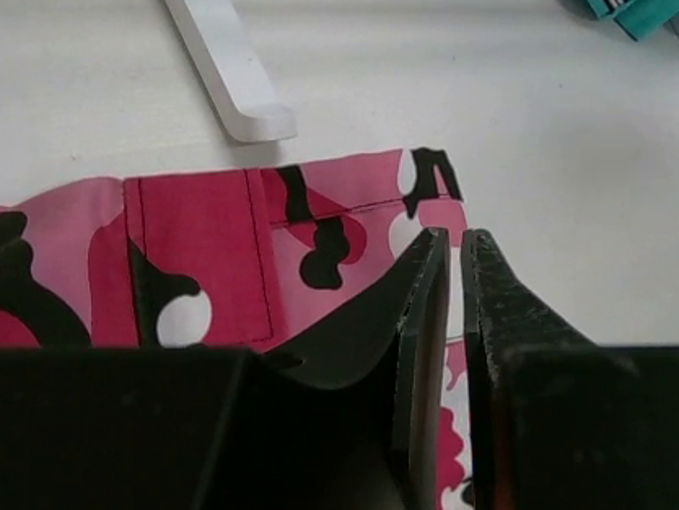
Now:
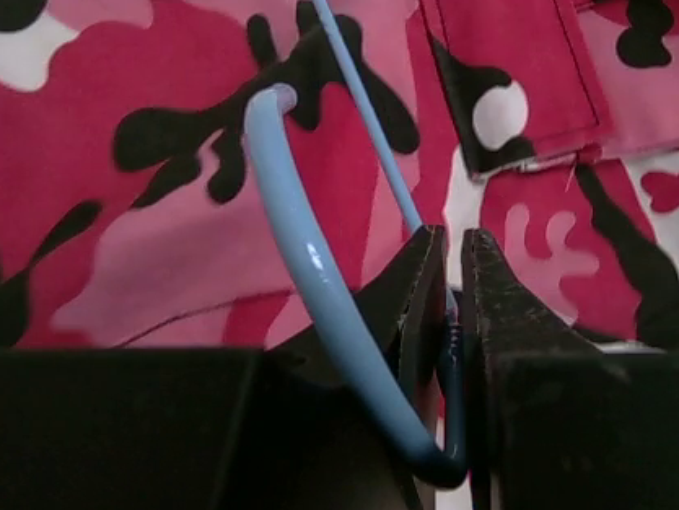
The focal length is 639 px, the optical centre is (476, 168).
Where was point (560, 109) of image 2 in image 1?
moved
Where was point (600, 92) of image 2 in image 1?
moved
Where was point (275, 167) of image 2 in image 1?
moved
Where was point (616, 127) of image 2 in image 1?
moved
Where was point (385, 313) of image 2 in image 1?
on the gripper
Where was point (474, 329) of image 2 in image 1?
on the gripper
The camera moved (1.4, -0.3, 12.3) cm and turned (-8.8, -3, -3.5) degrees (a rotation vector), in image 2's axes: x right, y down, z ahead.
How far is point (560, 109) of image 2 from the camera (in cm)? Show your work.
Same point in image 1: it moved, so can't triangulate
Depth ≈ 24.5 cm
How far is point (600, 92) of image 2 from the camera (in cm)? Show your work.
Same point in image 1: it moved, so can't triangulate
Depth ≈ 24.6 cm
